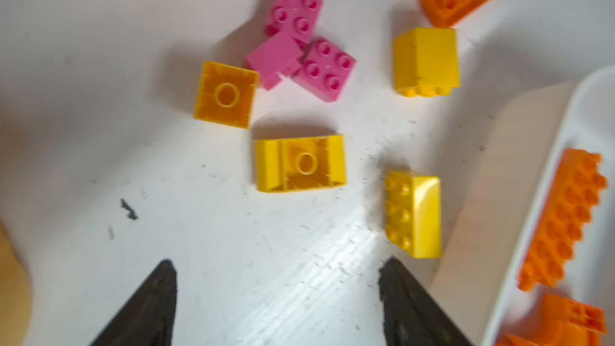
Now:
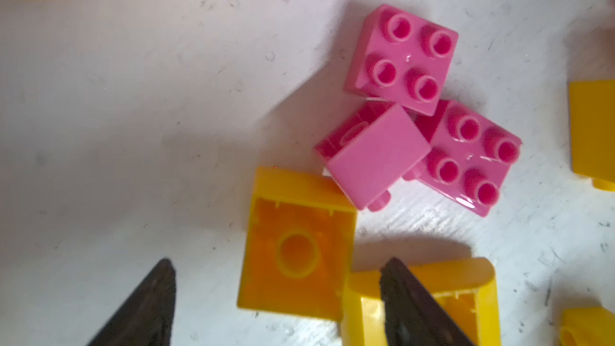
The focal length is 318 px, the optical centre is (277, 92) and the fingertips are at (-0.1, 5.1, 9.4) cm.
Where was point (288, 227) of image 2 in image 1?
[222, 81]
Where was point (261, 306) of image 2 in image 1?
[207, 118]
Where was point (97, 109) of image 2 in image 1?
[110, 31]
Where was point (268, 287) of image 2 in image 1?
[211, 110]
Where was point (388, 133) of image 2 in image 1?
[279, 43]
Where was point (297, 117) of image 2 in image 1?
[234, 46]
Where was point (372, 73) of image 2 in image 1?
[274, 15]
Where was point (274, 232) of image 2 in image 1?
[215, 83]
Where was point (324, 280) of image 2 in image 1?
[240, 109]
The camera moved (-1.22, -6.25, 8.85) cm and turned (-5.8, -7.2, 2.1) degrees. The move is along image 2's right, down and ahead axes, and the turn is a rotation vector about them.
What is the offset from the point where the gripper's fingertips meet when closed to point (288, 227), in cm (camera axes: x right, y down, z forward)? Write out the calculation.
In image 1: (222, 81)
Lens distortion: small
Without the rotation = (222, 81) rotated by (5.8, 7.2, -2.1) degrees = (261, 50)
Shift in y = 50 - 227 = -177 px
Pixels from centre = 50 - 92 = -42 px
Depth = (focal length * move down - pixels from centre * move ahead) / shift = (318 * (-6.25) - (-42) * 8.85) / (-177) = (-1987.5 - (-371.7)) / (-177) = -1615.8 / (-177) = 9.1 cm
Right of the camera ~ 0.3 cm
Down from the camera ~ 3.6 cm
From the fingertips = (right, down, depth) - fingertips = (0.3, 3.6, 9.1) - (-0.1, 5.1, 9.4) = (0.4, -1.5, -0.3) cm
Is that point where the fingertips would close? maybe
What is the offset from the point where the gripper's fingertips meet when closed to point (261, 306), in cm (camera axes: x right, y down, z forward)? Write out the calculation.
In image 1: (207, 118)
Lens distortion: small
Without the rotation = (207, 118) rotated by (5.8, 7.2, -2.1) degrees = (249, 87)
Shift in y = 87 - 306 = -219 px
Pixels from centre = 87 - 92 = -5 px
Depth = (focal length * move down - pixels from centre * move ahead) / shift = (318 * (-6.25) - (-5) * 8.85) / (-219) = (-1987.5 - (-44.25)) / (-219) = -1943.25 / (-219) = 8.9 cm
Right of the camera ~ -0.4 cm
Down from the camera ~ 5.6 cm
From the fingertips = (right, down, depth) - fingertips = (-0.4, 5.6, 8.9) - (-0.1, 5.1, 9.4) = (-0.3, 0.5, -0.5) cm
Is that point where the fingertips would close? yes
